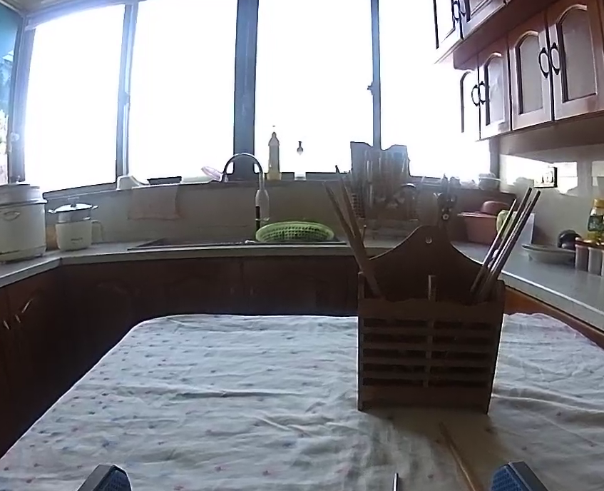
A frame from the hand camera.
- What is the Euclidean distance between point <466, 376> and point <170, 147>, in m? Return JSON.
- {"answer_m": 2.09}
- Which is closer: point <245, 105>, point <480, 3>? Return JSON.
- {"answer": "point <480, 3>"}
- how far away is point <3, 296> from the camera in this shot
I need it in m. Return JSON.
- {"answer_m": 1.13}
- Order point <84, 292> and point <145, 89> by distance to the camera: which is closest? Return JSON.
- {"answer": "point <84, 292>"}
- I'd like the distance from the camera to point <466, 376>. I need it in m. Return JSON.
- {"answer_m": 0.41}
